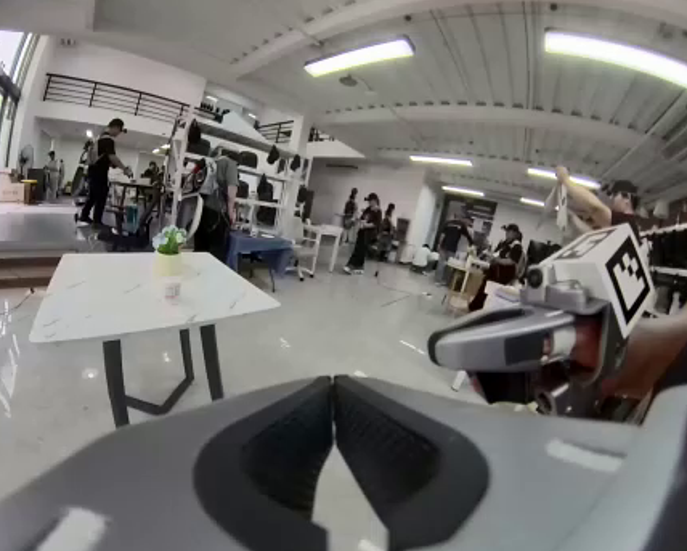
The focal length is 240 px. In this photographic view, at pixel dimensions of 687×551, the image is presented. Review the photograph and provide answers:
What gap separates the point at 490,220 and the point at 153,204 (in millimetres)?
6644

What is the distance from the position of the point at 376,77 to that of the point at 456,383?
11.262ft

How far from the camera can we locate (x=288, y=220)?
12.058ft

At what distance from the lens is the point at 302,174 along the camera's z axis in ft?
13.053

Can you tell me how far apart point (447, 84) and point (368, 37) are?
3.642 ft

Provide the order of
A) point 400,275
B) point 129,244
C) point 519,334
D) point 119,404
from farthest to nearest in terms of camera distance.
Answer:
point 400,275, point 129,244, point 119,404, point 519,334

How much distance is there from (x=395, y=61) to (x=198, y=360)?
11.064ft

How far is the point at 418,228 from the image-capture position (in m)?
5.522

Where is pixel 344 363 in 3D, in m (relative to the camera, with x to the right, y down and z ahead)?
(0.012, 0.699, 1.867)

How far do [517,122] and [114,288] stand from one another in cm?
396.3

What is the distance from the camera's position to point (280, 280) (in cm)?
337.2

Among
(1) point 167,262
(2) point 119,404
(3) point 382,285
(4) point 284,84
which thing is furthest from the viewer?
(3) point 382,285

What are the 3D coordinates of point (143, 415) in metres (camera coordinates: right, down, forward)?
(-0.945, 0.699, 0.865)

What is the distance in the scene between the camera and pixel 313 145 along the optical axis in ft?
17.769

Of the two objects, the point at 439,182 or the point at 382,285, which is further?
the point at 439,182

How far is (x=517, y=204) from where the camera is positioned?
5166mm

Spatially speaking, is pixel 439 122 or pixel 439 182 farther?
pixel 439 182

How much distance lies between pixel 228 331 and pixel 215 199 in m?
1.202

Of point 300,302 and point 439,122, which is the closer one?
point 300,302

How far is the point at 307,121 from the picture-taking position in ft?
12.643

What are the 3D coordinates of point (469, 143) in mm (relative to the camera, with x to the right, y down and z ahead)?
(2359, -2380, 3871)

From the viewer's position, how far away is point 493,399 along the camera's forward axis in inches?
7.40

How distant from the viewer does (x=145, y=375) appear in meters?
1.110
